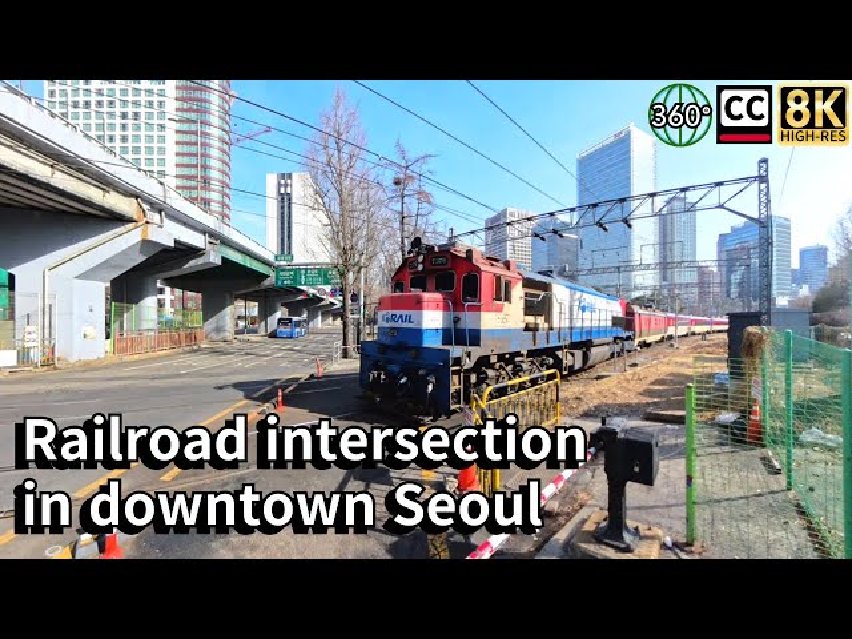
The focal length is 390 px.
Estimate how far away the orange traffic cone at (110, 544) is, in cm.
365.0
